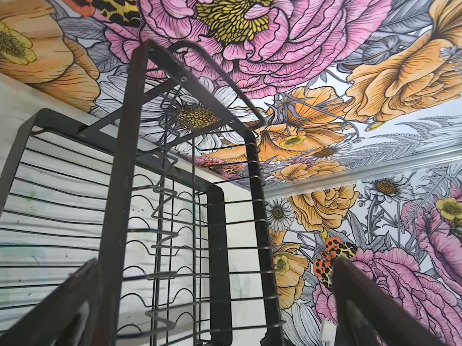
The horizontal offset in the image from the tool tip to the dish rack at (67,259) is 0.200m left.
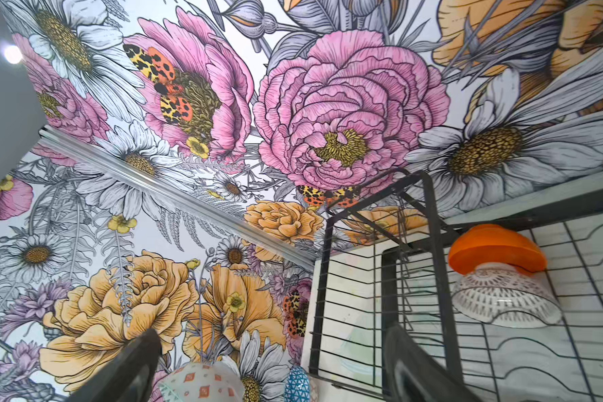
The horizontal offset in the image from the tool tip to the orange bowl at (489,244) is 0.324m right.
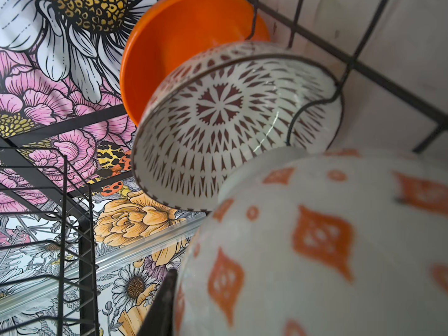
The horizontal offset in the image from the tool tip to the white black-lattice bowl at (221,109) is 0.018m right.
